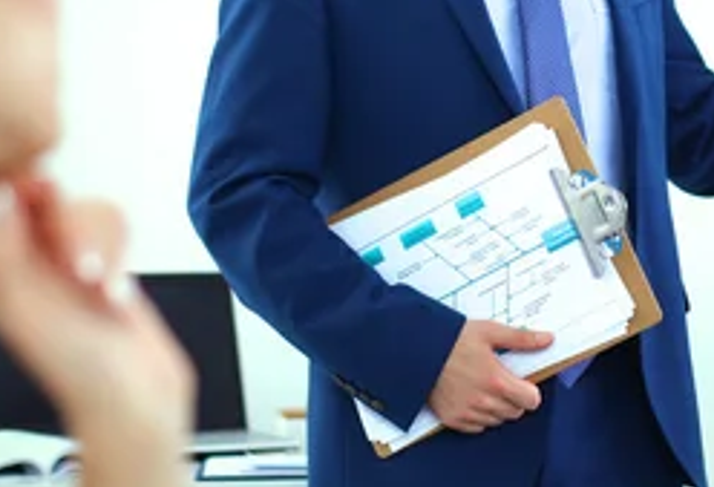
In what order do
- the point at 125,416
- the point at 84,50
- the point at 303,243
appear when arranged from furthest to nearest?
1. the point at 84,50
2. the point at 303,243
3. the point at 125,416

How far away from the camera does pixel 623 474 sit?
1594mm

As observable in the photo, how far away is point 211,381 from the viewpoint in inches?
111

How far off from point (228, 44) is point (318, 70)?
3.6 inches

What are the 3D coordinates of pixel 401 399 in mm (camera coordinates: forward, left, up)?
(1494, -39, -134)

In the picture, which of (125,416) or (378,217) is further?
(378,217)

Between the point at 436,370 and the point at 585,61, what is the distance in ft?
1.09

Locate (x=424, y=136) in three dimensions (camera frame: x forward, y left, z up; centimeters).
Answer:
(153, -6, 9)

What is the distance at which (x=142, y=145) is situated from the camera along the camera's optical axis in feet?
11.2

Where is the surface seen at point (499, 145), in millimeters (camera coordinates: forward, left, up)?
(1457, -121, 83)

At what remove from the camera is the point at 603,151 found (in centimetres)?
159

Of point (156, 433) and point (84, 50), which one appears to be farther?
point (84, 50)

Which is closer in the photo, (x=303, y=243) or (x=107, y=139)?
(x=303, y=243)

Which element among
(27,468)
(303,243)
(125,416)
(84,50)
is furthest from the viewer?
(84,50)

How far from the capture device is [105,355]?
700mm

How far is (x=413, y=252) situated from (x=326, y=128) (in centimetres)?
14

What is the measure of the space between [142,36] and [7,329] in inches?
109

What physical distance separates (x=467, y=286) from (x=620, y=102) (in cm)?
24

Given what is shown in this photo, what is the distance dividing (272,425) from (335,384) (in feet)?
6.21

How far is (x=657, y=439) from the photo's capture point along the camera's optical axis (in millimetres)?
1599

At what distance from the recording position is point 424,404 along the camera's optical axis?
4.97 ft

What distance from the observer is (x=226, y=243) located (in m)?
1.52

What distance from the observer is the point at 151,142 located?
3.42 m
